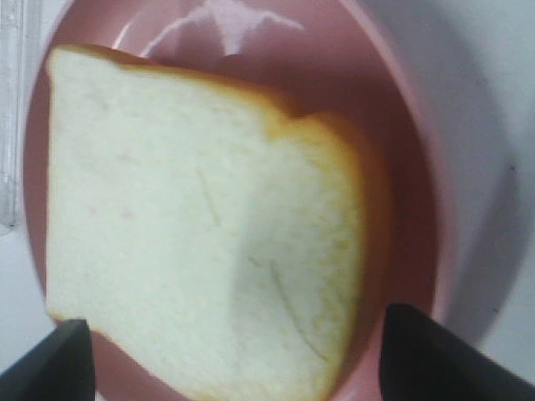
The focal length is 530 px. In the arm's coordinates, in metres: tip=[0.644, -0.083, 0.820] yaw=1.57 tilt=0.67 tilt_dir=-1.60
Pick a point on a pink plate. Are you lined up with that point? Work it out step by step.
Pink plate: at (298, 37)
Spot straight below the gripper: (375, 237)
Offset right in the picture ≈ -0.034 m
Offset up in the picture ≈ 0.066 m
Picture right, in the arm's axes = (cos(yaw), sin(yaw)) = (cos(1.57), sin(1.57)) = (0.001, 1.000)
Picture up, in the arm's axes = (-sin(yaw), cos(yaw)) = (-1.000, 0.001)
Move = offset right × picture right + offset up × picture up = -0.034 × (0.001, 1.000) + 0.066 × (-1.000, 0.001) = (-0.066, -0.034) m
Target = tip + move = (0.644, -0.083) + (-0.066, -0.034) = (0.578, -0.117) m
Distance to move = √((-0.066)² + (-0.034)²) = 0.074 m
Lined up (within 0.02 m)? 0.074 ≥ 0.02, so no
